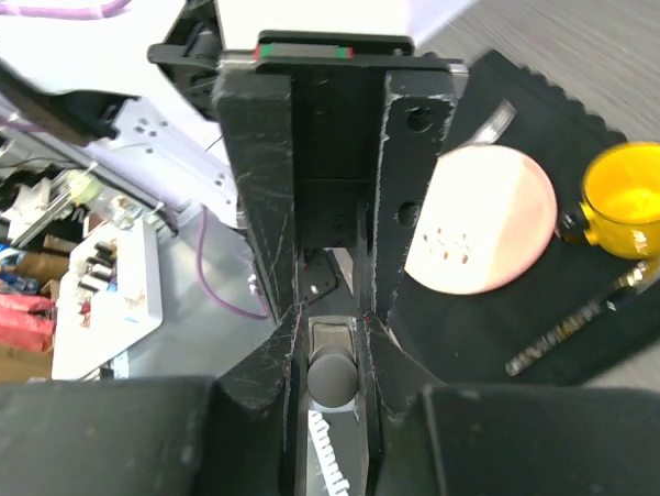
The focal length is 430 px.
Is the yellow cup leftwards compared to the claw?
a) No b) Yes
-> a
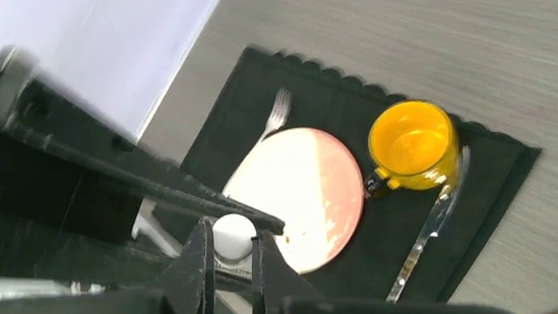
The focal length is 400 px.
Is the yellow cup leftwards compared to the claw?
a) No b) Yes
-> a
